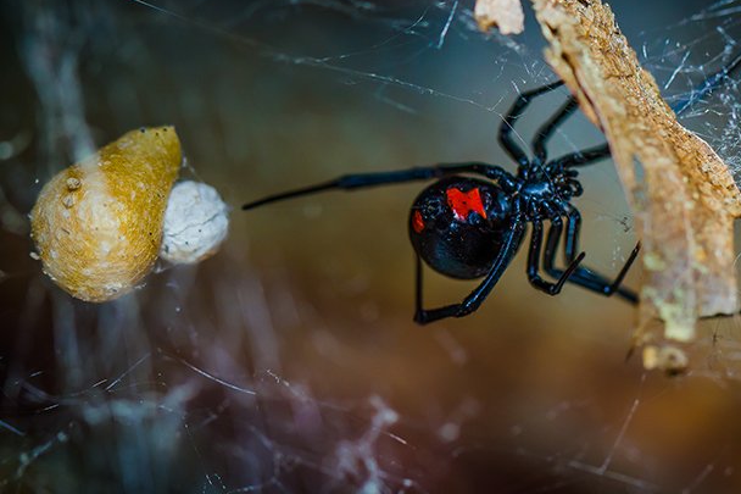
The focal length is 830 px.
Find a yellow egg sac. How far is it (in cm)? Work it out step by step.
Position in the image: (107, 215)
Edge pixels: (61, 287), (165, 126)
Size in pixels = sqrt((165 - 61)^2 + (287 - 126)^2) = 192 px
Real size: about 1.3 cm
Depth = focal length * real size / size in pixels = 830 * 1.3 / 192 = 5.6 cm
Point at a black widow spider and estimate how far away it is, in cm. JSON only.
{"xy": [511, 205], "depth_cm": 7.1}
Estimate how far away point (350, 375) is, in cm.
8.5
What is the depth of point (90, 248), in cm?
5.4
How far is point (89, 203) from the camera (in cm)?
5.4
